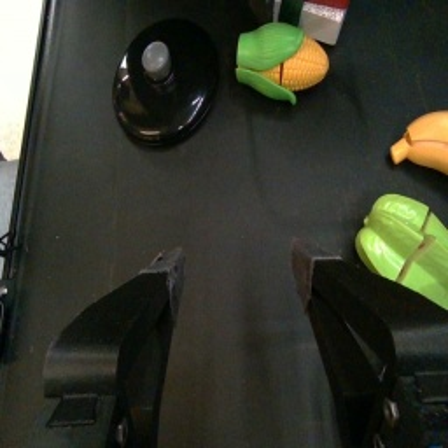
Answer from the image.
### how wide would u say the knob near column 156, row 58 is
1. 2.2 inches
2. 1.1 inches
2

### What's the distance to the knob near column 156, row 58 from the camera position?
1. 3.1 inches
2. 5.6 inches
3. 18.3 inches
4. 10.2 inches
4

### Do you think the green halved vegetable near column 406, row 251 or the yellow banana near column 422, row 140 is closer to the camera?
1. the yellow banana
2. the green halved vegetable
2

